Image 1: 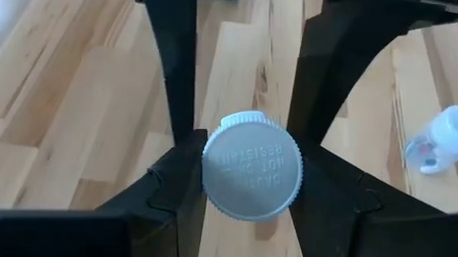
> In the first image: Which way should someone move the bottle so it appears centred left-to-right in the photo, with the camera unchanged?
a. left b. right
a.
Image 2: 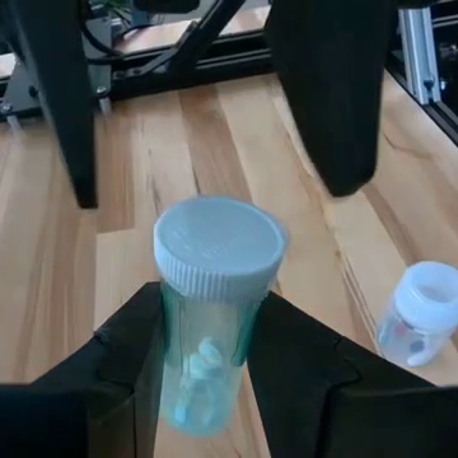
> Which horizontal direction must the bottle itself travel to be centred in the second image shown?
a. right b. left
b.
